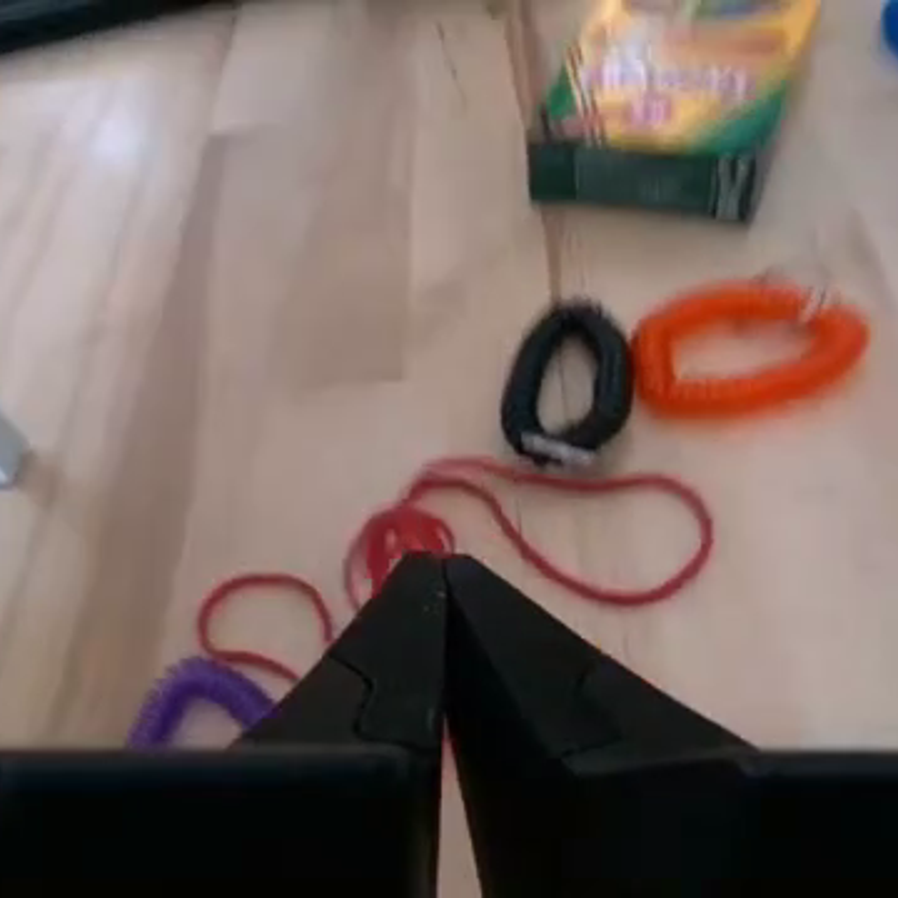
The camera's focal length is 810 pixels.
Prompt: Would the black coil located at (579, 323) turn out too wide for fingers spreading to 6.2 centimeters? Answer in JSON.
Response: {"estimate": false}

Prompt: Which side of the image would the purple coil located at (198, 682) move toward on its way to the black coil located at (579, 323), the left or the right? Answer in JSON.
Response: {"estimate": "right"}

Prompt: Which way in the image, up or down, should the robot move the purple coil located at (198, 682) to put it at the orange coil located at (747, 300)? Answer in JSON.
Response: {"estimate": "up"}

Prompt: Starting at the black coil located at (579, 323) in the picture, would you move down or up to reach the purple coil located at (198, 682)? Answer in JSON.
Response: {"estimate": "down"}

